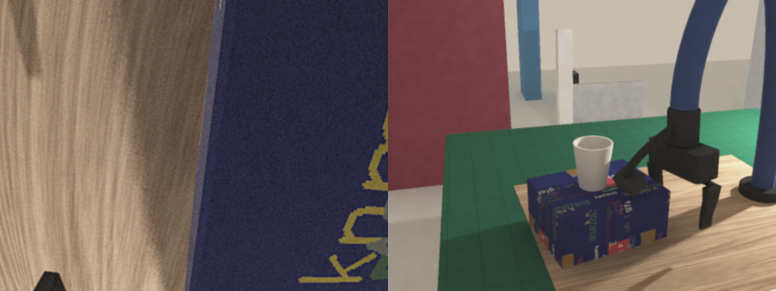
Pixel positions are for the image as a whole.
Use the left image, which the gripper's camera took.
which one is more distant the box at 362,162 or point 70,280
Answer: point 70,280
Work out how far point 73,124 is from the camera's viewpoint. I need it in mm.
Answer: ~126 millimetres
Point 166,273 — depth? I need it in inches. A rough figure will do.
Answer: ~6 inches
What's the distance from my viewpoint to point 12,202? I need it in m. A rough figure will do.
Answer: ~0.15 metres
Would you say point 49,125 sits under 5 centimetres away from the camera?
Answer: no
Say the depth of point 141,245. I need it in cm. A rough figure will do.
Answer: ~15 centimetres
